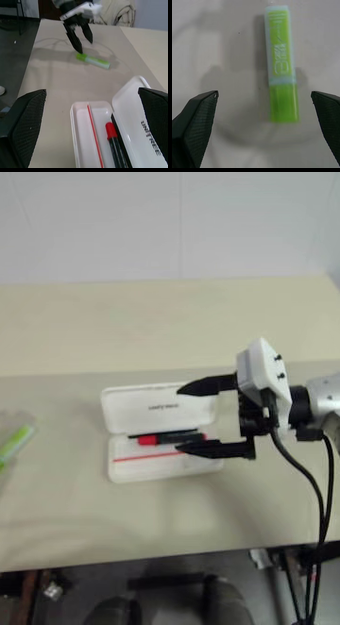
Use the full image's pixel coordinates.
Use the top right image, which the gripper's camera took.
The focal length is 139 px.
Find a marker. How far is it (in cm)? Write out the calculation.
Location: (282, 84)
Opposite edges: (267, 65), (294, 63)
Size in pixels = sqrt((294 - 267)**2 + (65 - 63)**2) = 27 px
Actual size ~ 2.2 cm
Depth = focal length * actual size / size in pixels = 139 * 2.2 / 27 = 11.3 cm
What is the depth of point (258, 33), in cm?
12.9
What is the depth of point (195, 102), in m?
0.073
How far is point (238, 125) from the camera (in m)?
0.122
